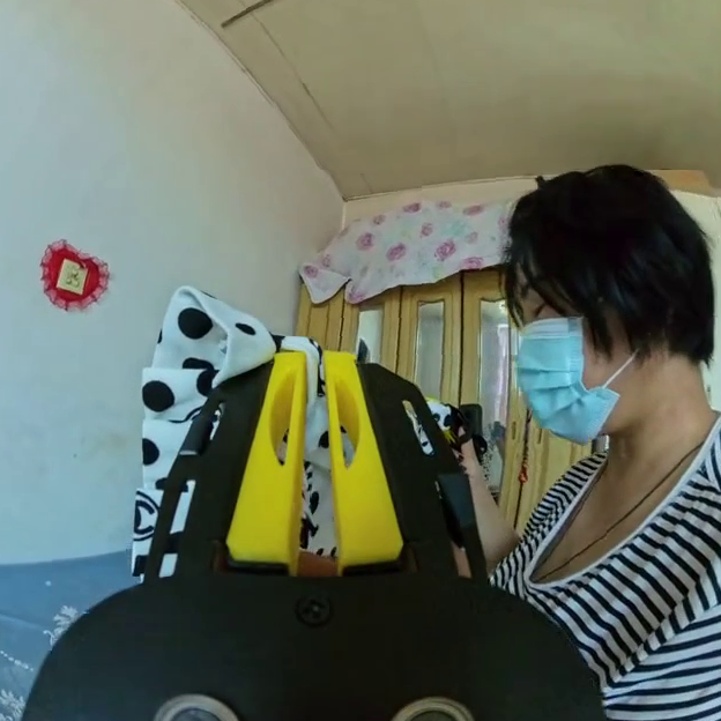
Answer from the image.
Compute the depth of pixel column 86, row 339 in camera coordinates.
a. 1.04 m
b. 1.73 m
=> a
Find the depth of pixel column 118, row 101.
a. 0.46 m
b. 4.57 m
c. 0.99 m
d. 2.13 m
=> c
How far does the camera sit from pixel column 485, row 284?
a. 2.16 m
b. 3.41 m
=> a
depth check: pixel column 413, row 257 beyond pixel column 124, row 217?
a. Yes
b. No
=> a
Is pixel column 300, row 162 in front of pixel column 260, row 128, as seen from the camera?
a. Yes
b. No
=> b
